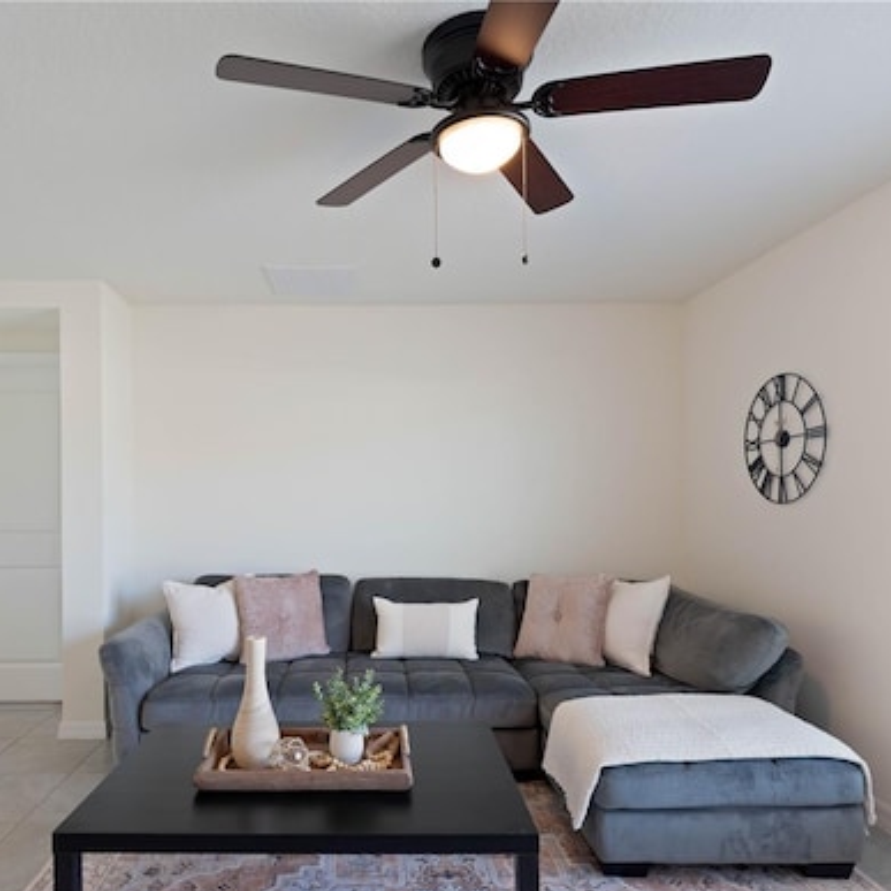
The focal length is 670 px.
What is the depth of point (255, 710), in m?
1.874
